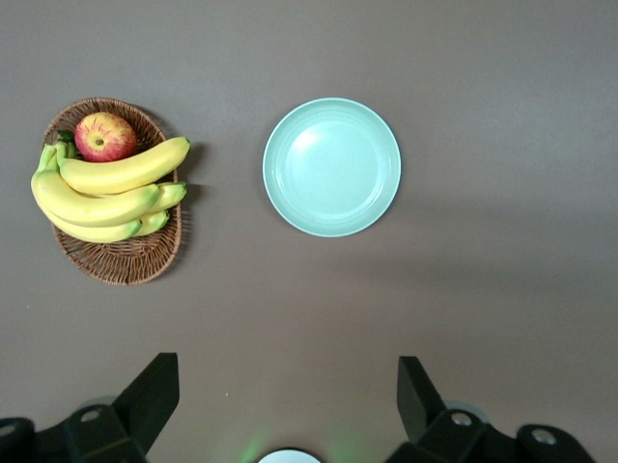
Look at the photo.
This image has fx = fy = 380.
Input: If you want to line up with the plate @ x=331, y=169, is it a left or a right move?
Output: Right.
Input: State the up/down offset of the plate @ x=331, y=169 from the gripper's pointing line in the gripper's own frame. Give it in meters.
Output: Up 0.126 m.
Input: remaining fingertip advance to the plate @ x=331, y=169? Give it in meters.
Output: 0.407 m.
